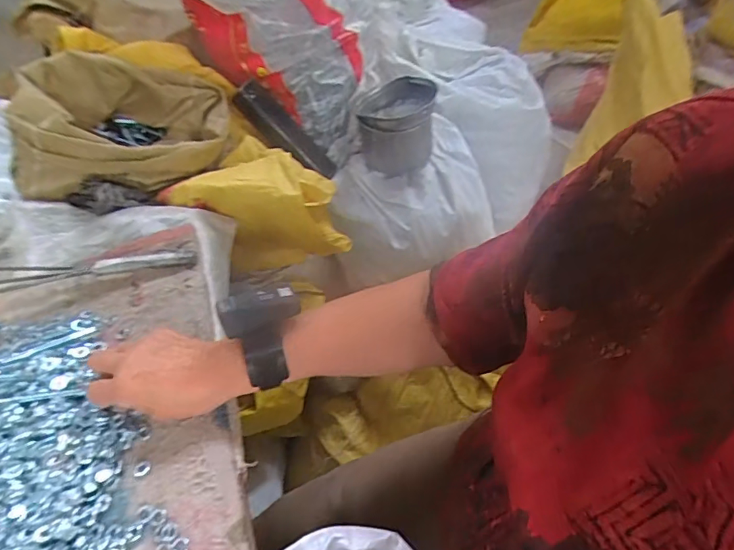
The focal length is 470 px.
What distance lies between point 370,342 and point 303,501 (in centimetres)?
27.6

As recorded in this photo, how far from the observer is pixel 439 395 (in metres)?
0.812

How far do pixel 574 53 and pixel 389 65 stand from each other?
2.878 feet

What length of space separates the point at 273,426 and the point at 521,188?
81.0 centimetres

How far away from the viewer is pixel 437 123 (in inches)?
37.85

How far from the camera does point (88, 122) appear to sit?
0.764 m

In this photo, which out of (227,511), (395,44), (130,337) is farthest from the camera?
(395,44)

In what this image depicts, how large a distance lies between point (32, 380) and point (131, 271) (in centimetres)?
15.3

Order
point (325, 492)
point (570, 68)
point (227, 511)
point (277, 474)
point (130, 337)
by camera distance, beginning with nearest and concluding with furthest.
point (227, 511), point (130, 337), point (325, 492), point (277, 474), point (570, 68)

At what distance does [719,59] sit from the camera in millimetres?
1390

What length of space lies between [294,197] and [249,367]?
0.276 meters

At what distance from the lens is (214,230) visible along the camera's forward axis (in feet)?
2.091

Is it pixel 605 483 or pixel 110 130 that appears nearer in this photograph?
pixel 605 483

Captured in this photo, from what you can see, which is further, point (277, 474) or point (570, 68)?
point (570, 68)

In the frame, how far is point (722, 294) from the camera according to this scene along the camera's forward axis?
202mm

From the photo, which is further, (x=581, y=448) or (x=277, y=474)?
(x=277, y=474)

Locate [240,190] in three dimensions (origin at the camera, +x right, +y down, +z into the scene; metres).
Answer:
(-0.167, -0.112, 0.626)

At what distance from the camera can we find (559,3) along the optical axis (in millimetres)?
1609

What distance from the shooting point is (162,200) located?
26.91 inches

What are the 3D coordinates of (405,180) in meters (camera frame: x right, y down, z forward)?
(0.074, -0.180, 0.899)

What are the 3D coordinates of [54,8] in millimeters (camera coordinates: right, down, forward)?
(-590, -503, 895)

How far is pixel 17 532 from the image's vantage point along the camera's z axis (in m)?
0.387

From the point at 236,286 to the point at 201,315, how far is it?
269 millimetres
